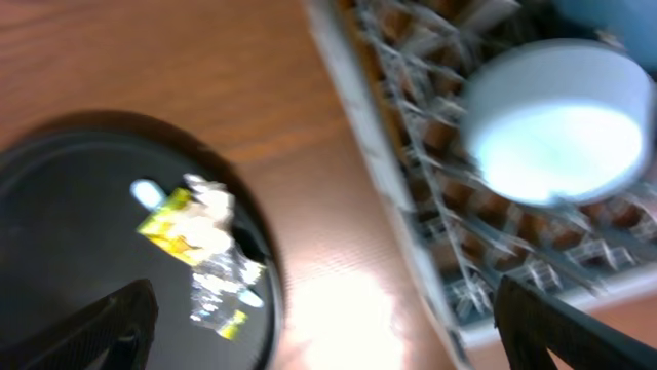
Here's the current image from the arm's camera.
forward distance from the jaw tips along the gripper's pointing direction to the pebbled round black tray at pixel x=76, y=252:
22 cm
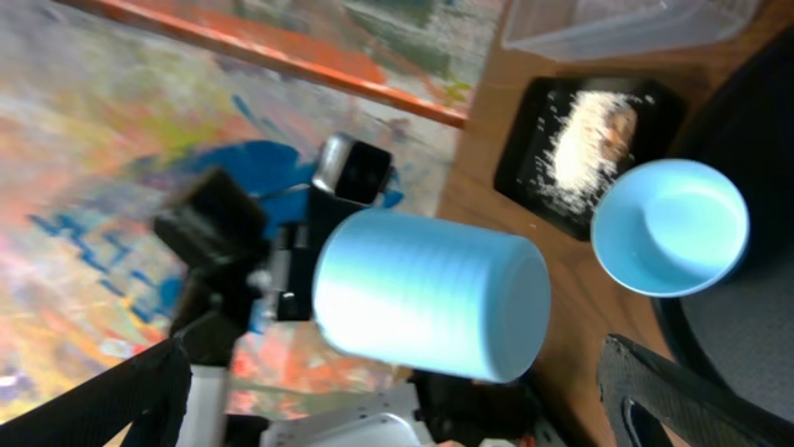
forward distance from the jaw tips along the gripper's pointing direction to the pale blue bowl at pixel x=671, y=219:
27 cm
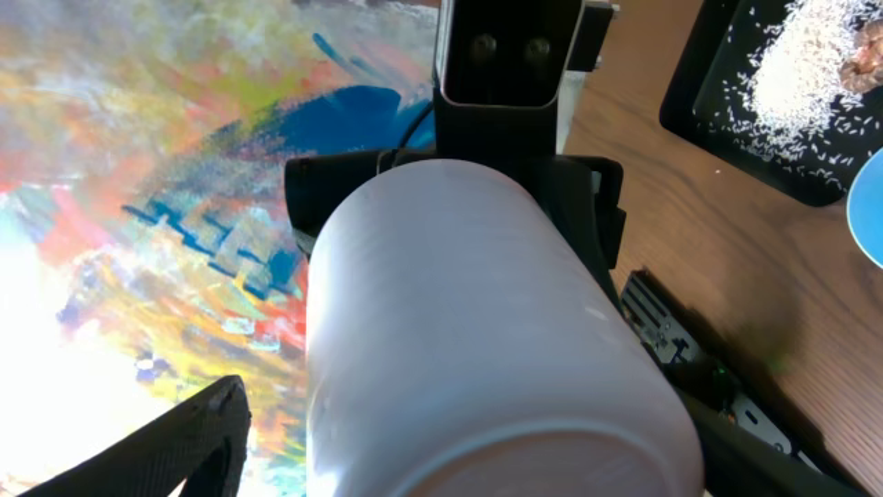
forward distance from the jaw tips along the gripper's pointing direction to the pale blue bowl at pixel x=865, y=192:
26 cm
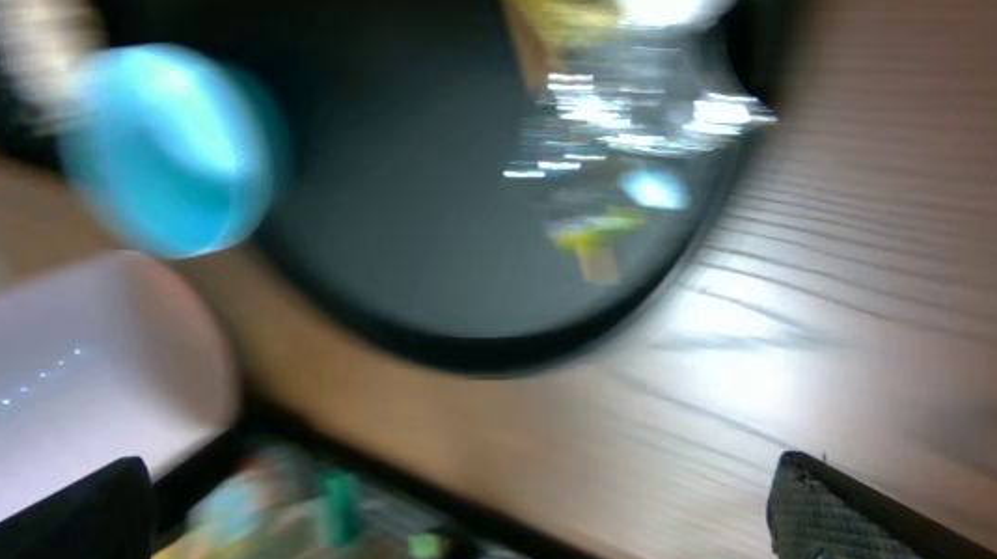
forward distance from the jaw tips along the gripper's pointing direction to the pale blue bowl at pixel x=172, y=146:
32 cm
